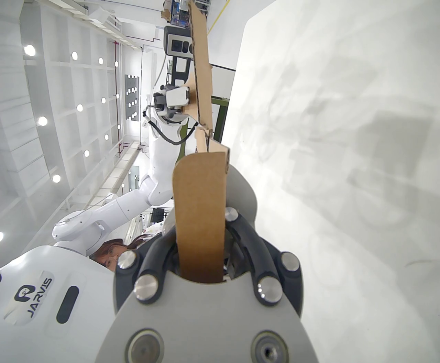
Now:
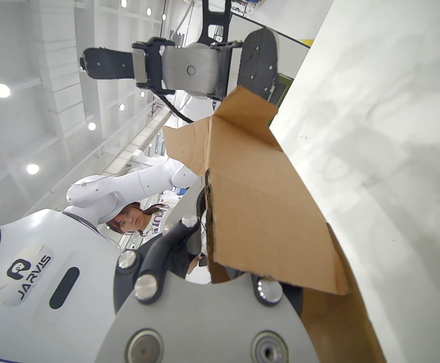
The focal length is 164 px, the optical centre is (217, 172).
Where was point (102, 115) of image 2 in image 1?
[66, 165]
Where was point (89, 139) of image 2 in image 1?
[55, 192]
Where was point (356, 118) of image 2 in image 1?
[266, 119]
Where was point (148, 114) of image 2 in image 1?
[115, 156]
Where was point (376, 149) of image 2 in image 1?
[278, 134]
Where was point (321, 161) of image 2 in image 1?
[255, 153]
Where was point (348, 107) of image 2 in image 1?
[261, 113]
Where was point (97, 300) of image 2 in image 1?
[99, 312]
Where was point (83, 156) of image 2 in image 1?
[51, 211]
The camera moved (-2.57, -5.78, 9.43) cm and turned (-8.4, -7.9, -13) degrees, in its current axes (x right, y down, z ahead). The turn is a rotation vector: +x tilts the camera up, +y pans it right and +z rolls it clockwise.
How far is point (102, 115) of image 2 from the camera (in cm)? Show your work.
In image 1: (66, 165)
Lens distortion: too large to triangulate
Depth ≈ 476.5 cm
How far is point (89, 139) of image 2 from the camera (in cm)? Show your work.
In image 1: (55, 192)
Lens distortion: too large to triangulate
Depth ≈ 458.1 cm
